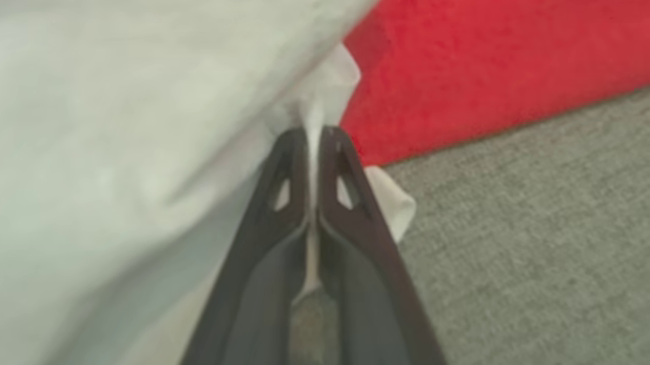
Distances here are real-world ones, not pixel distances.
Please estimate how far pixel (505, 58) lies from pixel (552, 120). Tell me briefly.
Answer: Somewhere around 1.8 cm.
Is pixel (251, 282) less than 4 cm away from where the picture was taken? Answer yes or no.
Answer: no
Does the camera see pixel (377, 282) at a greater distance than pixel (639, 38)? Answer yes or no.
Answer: no
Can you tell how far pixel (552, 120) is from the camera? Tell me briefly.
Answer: 11.3 cm, roughly.
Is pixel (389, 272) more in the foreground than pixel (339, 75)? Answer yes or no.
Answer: yes
